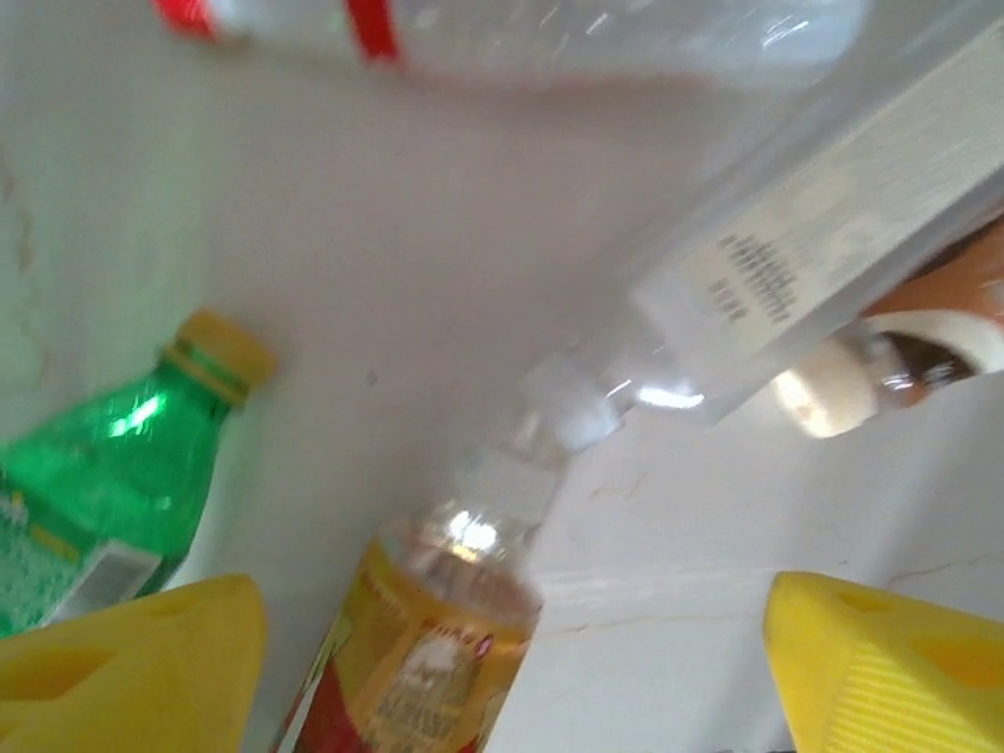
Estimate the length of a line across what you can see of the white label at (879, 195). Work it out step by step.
True size ≈ 3.3 cm
Opposite edges: (839, 141), (910, 235)
Size in the image = √((910 − 839)² + (235 − 141)²) = 118 px
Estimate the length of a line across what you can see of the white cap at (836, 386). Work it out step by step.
True size ≈ 3.0 cm
Opposite edges: (793, 419), (865, 366)
Size in the image = √((865 − 793)² + (419 − 366)²) = 89 px
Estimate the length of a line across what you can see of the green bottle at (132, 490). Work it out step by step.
True size ≈ 5.3 cm
Opposite edges: (74, 408), (181, 559)
Size in the image = √((181 − 74)² + (559 − 408)²) = 185 px
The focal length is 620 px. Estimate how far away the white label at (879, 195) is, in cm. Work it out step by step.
Depth = focal length × true size ÷ size in the image = 620 × 3.3 ÷ 118 = 17.3 cm
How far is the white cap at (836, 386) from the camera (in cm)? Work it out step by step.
Depth = focal length × true size ÷ size in the image = 620 × 3.0 ÷ 89 = 20.9 cm
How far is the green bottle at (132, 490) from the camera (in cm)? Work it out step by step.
Depth = focal length × true size ÷ size in the image = 620 × 5.3 ÷ 185 = 17.8 cm
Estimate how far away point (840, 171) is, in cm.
16.6
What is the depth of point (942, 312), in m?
0.192
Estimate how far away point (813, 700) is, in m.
0.081
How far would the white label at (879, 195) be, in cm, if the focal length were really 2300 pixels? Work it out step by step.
Depth = focal length × true size ÷ size in the image = 2300 × 3.3 ÷ 118 = 64.3 cm
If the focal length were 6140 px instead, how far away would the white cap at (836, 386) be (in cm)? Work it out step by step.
Depth = focal length × true size ÷ size in the image = 6140 × 3.0 ÷ 89 = 207.0 cm
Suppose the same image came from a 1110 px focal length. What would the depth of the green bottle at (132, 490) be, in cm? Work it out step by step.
Depth = focal length × true size ÷ size in the image = 1110 × 5.3 ÷ 185 = 31.8 cm
